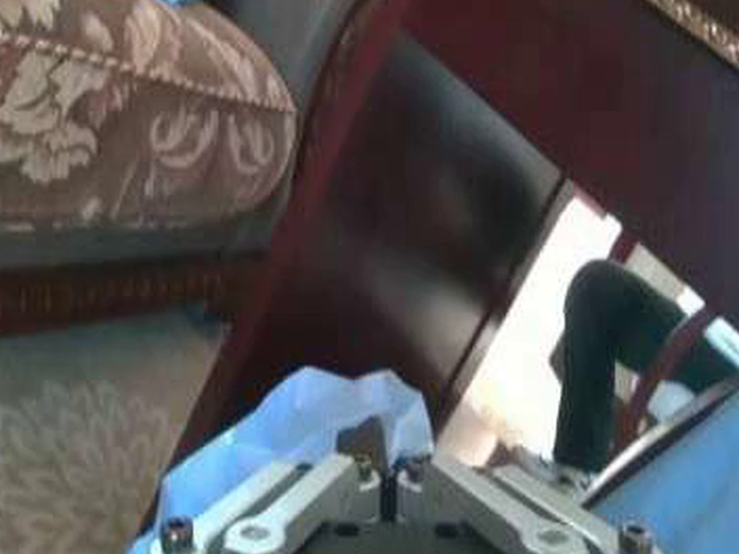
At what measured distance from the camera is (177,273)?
1220 mm

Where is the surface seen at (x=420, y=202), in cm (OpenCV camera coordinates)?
(6.5, -7.4, 88.7)

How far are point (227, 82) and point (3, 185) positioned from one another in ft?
1.25

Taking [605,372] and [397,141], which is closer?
[397,141]

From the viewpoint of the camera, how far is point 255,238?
1.35 m

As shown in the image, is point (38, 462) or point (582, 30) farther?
point (38, 462)

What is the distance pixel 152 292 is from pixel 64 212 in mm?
366

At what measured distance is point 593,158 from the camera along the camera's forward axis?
0.58 metres

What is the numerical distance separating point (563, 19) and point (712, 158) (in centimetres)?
14.7

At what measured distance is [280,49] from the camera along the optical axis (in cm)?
125.2

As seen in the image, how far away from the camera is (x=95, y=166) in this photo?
0.84 metres

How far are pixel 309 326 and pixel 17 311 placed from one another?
0.46 meters

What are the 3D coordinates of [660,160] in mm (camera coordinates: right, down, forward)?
(233, -71, 555)

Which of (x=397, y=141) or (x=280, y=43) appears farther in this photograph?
(x=280, y=43)

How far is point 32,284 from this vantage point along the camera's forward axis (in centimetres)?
94.9

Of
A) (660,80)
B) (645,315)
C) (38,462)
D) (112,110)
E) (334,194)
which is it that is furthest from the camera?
(645,315)

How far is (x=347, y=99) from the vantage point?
66.3 cm

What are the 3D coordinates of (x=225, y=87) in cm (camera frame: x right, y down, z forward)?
(-22.1, -21.8, 102.7)

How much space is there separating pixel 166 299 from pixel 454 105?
637 mm

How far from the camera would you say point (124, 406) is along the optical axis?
3.713 feet

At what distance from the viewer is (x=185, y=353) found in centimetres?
134.1

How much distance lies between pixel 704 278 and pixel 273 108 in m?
0.77

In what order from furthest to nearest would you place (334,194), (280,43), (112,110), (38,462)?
(280,43) > (38,462) > (112,110) > (334,194)
